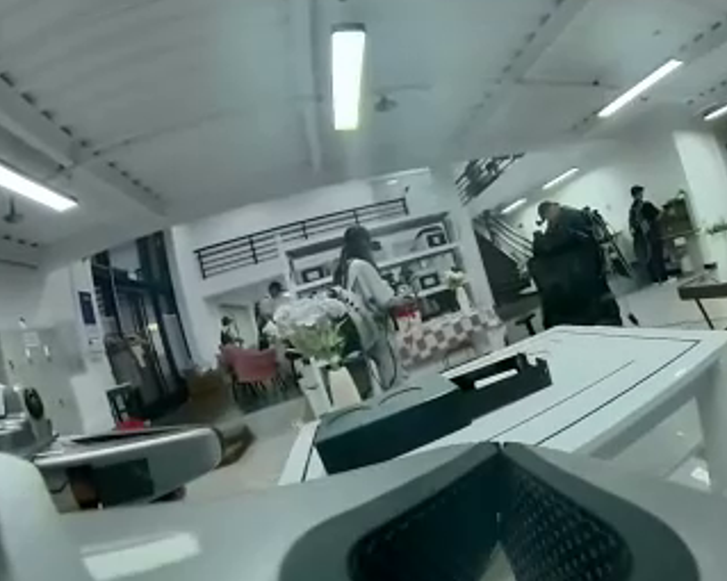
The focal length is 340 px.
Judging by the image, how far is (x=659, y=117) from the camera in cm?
341.2

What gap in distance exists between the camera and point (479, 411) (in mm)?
542

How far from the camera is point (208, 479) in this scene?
10.569 ft

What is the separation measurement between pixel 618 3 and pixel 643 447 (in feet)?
11.058

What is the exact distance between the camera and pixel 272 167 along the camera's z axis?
13.571ft

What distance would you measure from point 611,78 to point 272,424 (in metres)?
5.971

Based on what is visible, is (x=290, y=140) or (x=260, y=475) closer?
(x=260, y=475)

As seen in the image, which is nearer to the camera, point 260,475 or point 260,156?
point 260,475

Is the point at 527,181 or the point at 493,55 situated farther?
the point at 527,181

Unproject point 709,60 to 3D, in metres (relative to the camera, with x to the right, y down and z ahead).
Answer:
(3.965, -3.042, 2.265)

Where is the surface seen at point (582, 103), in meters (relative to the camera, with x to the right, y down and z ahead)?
(2.745, -2.618, 3.611)

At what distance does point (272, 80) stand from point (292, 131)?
0.820 metres

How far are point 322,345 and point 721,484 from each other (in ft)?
2.983

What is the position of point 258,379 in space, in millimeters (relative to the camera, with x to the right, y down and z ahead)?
(-1502, 1219, 5049)

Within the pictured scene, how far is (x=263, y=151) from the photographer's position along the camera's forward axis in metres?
3.741

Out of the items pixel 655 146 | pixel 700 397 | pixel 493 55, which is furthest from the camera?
pixel 655 146

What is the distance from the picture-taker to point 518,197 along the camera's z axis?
5.183m

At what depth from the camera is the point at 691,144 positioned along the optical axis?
3266mm

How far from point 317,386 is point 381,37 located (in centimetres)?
329.4

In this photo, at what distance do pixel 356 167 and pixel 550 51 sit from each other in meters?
2.822

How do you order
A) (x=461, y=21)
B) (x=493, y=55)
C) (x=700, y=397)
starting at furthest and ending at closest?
(x=493, y=55)
(x=461, y=21)
(x=700, y=397)

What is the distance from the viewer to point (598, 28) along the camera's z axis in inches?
83.75

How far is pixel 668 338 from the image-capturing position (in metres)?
0.473
